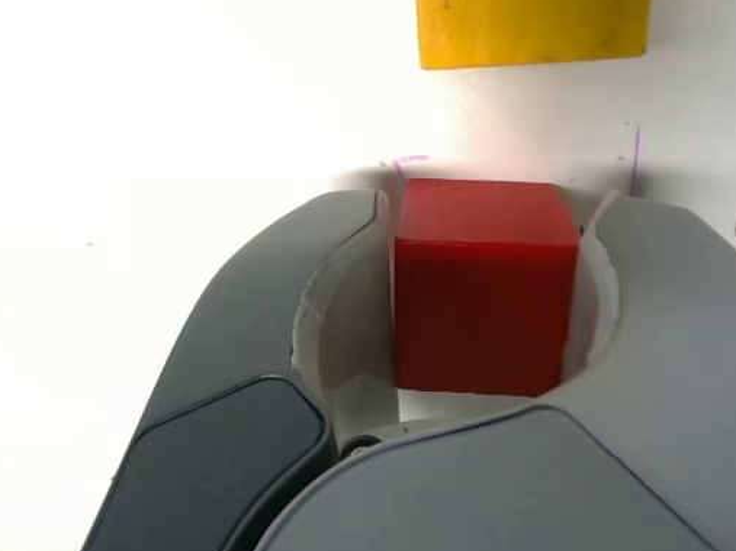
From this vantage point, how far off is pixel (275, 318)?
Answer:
Maybe 0.086 metres.
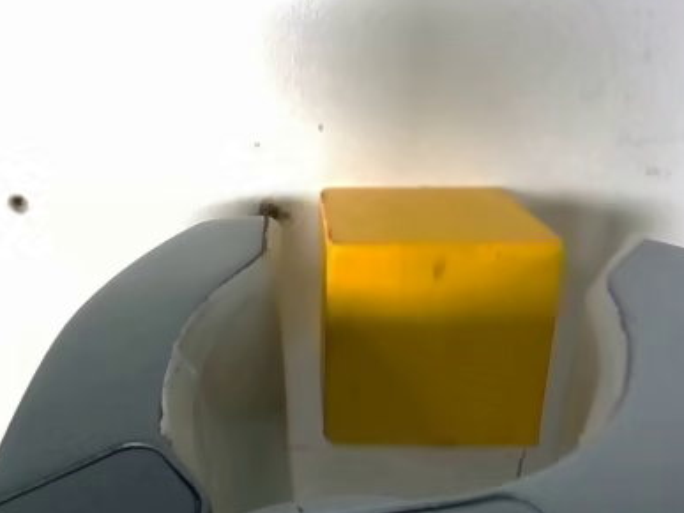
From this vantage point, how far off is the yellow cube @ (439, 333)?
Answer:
Maybe 0.126 metres.
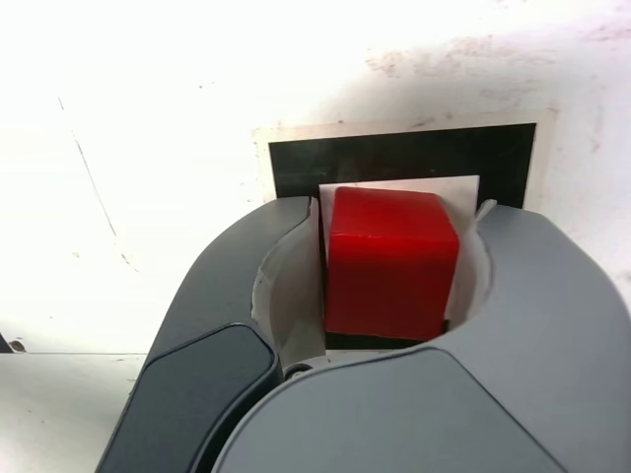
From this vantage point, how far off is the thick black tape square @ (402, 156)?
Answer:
Maybe 0.146 metres.
